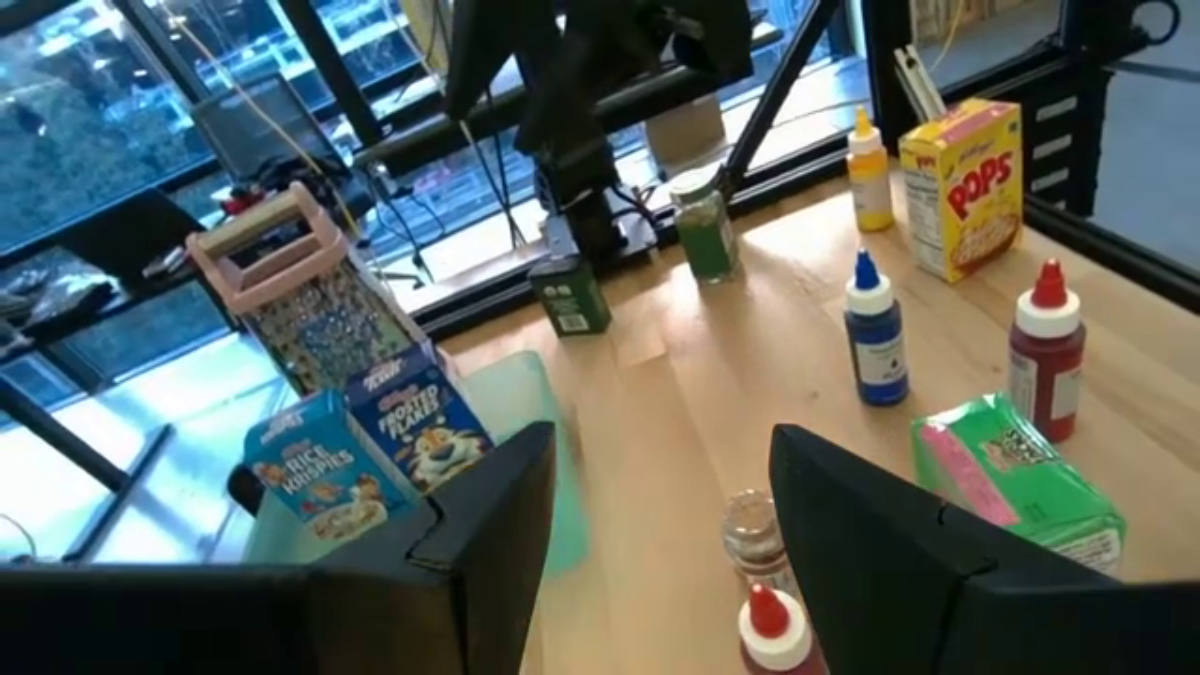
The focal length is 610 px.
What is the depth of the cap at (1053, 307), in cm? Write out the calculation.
Physical size: about 2.9 cm
Edges: (1031, 290), (1077, 325)
Size in the image = sqrt((1077 - 1031)^2 + (325 - 290)^2) = 58 px
Distance from the camera = focal length * physical size / size in the image = 610 * 2.9 / 58 = 30.5 cm
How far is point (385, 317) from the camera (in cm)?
58.6
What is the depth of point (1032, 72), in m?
0.685
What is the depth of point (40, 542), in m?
2.374
